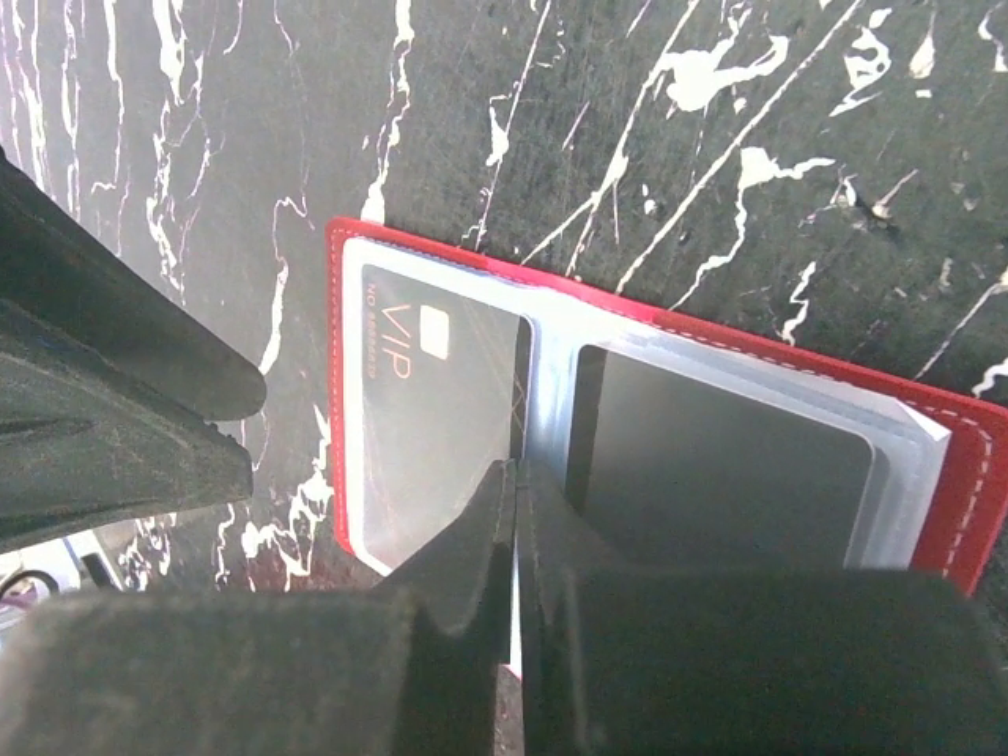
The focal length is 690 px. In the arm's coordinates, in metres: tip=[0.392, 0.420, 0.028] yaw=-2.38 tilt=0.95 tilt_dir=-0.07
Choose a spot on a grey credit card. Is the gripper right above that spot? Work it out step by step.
Grey credit card: pixel (714, 479)
Where the gripper would land: (543, 462)
Gap right in the image ~ 0.046 m
Gap up in the image ~ 0.010 m, ignoring height (the point only appears below the landing spot because of the viewpoint)
Image right, in the arm's axes = (cos(yaw), sin(yaw)) = (cos(-2.38), sin(-2.38)) = (-0.724, -0.690)
Image up, in the arm's axes = (-sin(yaw), cos(yaw)) = (0.690, -0.724)
Move = gap right * image right + gap up * image up = 0.046 * (-0.724, -0.690) + 0.010 * (0.690, -0.724) = (-0.026, -0.039) m
Target = tip + move = (0.392, 0.420) + (-0.026, -0.039) = (0.366, 0.381) m
Distance to move = sqrt((-0.026)**2 + (-0.039)**2) = 0.047 m
Lined up (within 0.02 m)? 0.047 >= 0.02, so no
